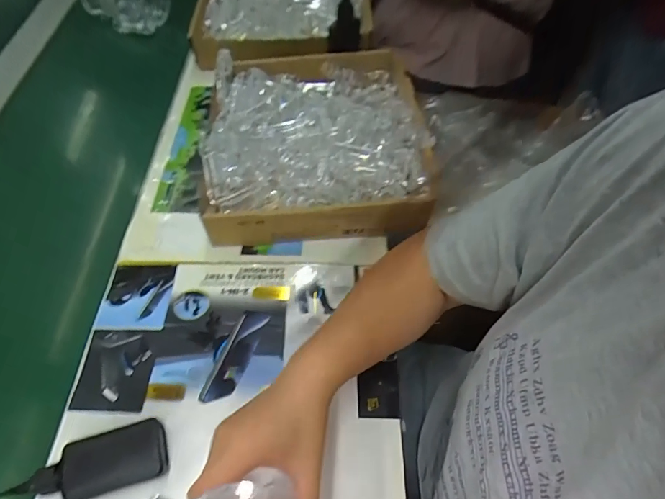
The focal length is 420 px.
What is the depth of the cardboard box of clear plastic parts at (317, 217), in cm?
57.1
